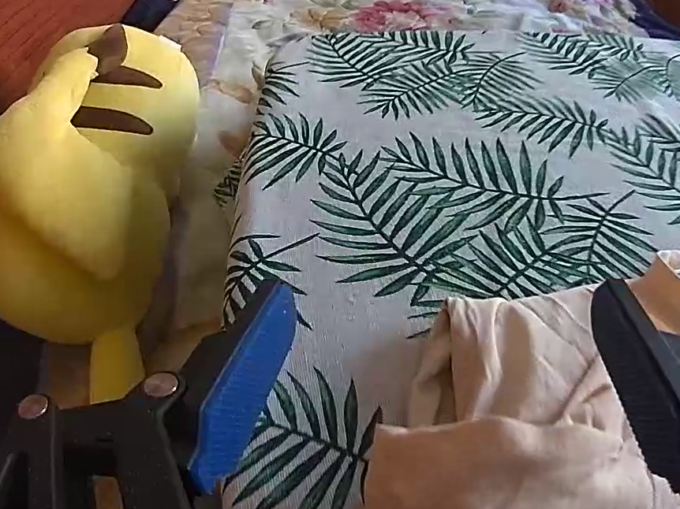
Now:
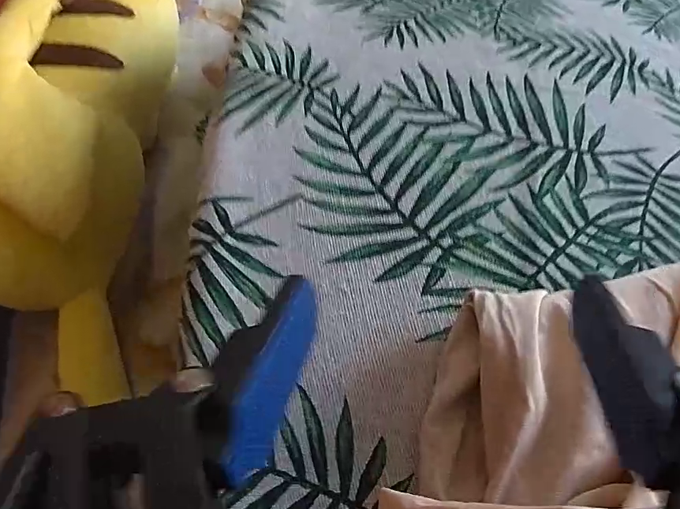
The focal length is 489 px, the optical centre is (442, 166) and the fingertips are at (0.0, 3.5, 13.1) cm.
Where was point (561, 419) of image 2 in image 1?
[512, 385]
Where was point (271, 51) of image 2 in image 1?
[289, 122]
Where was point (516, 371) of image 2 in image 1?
[477, 352]
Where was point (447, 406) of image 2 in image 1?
[428, 380]
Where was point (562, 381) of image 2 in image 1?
[513, 359]
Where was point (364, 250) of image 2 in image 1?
[367, 274]
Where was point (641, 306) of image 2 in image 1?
[578, 307]
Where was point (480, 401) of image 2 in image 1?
[452, 374]
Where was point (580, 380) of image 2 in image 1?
[531, 360]
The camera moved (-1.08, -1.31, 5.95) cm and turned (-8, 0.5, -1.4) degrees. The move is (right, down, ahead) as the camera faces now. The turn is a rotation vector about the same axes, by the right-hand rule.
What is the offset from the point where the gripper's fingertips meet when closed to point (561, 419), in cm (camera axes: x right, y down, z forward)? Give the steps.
Match in image 1: (512, 385)
Lens distortion: large, but it has little effect on this depth
With the camera's turn undone = (512, 385) rotated by (8, -0.5, 1.4) degrees = (500, 309)
Parallax in y = 309 - 419 = -110 px
Pixels from centre = 309 - 166 = 143 px
Depth = (focal length * move down - pixels from centre * move ahead) / parallax = (489 * (-1.31) - 143 * 5.95) / (-110) = (-640.59 - 850.85) / (-110) = -1491.44 / (-110) = 13.6 cm
Right of the camera ≈ 3.7 cm
Down from the camera ≈ 8.1 cm
From the fingertips = (right, down, depth) - fingertips = (3.7, 8.1, 13.6) - (0.0, 3.5, 13.1) = (3.7, 4.6, 0.5) cm
Between the fingers? no
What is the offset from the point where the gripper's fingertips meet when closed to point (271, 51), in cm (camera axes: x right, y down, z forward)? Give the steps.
Match in image 1: (289, 122)
Lens distortion: too large to triangulate
Depth ≈ 26.4 cm
Right of the camera ≈ -9.8 cm
Down from the camera ≈ -6.6 cm
From the fingertips = (right, down, depth) - fingertips = (-9.8, -6.6, 26.4) - (0.0, 3.5, 13.1) = (-9.8, -10.1, 13.3) cm
Between the fingers? no
